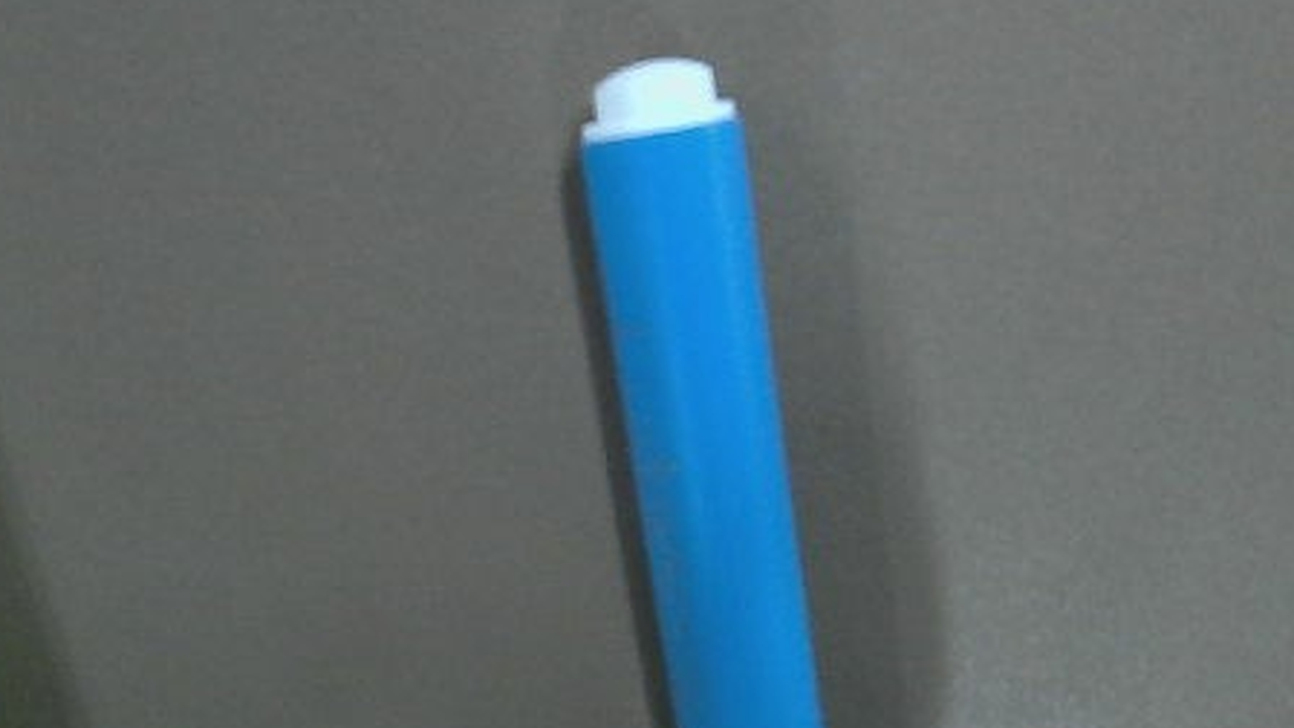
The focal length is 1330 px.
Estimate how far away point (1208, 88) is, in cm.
14.2
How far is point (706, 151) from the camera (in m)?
0.126
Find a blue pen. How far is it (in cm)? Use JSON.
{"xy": [659, 143], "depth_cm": 12.5}
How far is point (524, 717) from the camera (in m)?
0.150
